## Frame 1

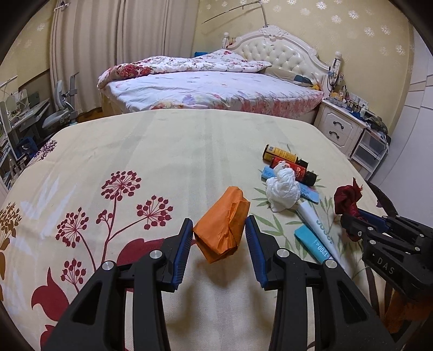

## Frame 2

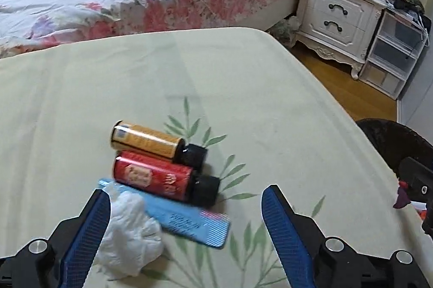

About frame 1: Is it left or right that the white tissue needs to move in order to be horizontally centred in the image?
left
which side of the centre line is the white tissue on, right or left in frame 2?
left
